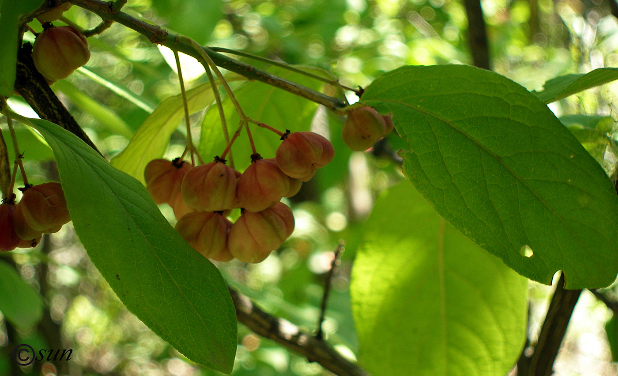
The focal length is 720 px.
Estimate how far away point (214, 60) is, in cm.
11.2
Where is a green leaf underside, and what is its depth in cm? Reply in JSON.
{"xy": [160, 130], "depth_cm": 13.1}
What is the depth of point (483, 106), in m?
0.100
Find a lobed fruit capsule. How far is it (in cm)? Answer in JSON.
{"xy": [260, 233], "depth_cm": 11.2}
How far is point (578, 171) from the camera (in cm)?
9.7
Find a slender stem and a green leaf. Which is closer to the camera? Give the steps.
Slender stem: pixel (282, 65), depth ≈ 11.3 cm
Green leaf: pixel (261, 111), depth ≈ 14.5 cm
Depths: 11.3 < 14.5
Answer: slender stem
